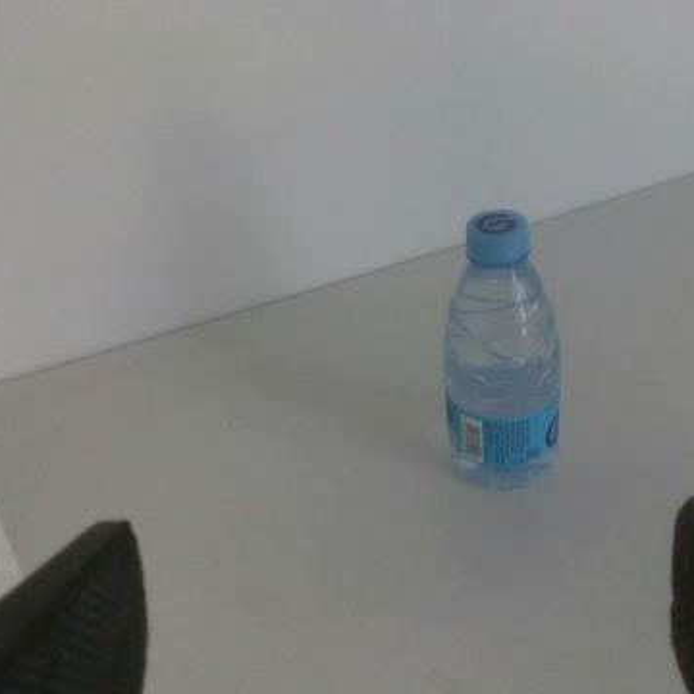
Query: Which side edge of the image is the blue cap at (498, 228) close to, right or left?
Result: Right.
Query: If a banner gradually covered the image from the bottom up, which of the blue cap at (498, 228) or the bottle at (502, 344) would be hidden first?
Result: The bottle.
